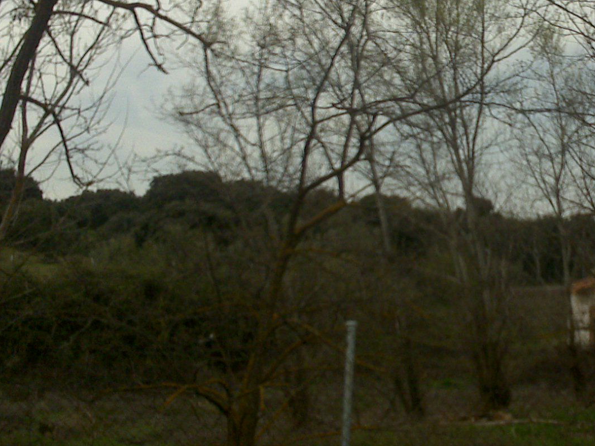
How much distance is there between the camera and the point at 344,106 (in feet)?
29.7

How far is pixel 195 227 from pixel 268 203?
6178mm

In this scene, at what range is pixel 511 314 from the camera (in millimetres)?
29297

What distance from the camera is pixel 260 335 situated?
8816mm

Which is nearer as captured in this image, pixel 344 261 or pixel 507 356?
pixel 344 261

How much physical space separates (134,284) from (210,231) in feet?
8.96

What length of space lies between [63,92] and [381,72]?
838 cm

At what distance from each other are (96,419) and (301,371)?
3.52 metres

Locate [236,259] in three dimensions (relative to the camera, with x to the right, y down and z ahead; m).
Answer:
(-1.08, 0.64, 21.34)

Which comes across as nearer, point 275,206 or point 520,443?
point 520,443

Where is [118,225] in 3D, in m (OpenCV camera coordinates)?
(-4.59, 0.02, 31.16)

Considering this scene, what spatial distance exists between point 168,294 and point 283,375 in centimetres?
1512

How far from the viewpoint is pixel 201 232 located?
834 inches

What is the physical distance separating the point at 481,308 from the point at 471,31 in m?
6.37

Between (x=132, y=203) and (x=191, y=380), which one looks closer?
(x=191, y=380)

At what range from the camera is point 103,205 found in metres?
30.4

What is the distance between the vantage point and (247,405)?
30.3 ft

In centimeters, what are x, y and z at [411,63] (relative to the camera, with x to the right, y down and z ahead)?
(239, -336, 2411)

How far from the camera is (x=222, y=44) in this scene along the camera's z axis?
1227 cm

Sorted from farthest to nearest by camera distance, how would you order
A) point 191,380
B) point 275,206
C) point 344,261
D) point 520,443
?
point 275,206 → point 344,261 → point 520,443 → point 191,380

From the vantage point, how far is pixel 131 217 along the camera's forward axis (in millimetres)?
30989

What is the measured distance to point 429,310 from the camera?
1126 inches

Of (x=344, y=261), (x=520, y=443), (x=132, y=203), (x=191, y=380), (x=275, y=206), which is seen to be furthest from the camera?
(x=132, y=203)
